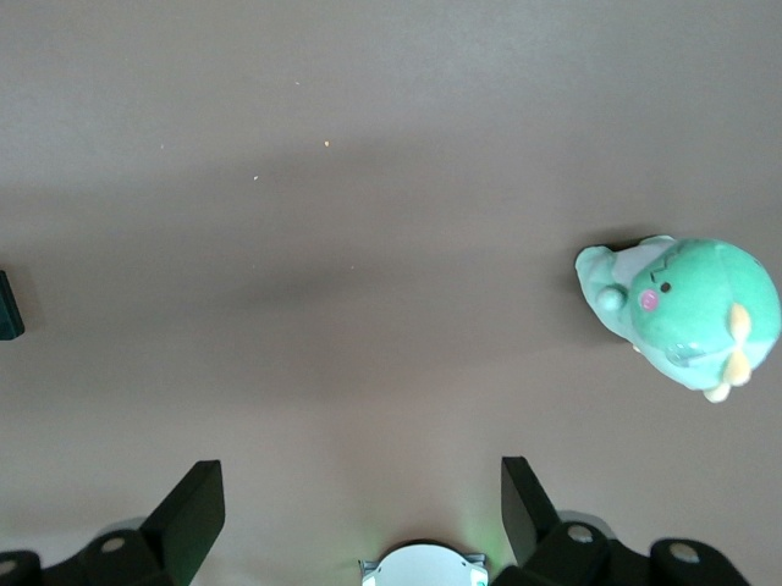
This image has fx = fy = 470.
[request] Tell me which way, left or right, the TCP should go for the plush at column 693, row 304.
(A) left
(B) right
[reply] (B) right
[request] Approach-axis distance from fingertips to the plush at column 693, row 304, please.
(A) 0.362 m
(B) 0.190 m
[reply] (B) 0.190 m
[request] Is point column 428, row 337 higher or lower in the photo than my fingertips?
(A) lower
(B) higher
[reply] (B) higher
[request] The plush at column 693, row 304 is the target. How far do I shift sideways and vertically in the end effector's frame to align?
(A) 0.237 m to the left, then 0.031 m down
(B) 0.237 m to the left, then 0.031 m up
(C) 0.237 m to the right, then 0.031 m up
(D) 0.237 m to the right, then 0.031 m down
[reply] (C) 0.237 m to the right, then 0.031 m up
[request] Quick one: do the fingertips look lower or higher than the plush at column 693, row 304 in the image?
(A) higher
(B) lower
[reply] (B) lower
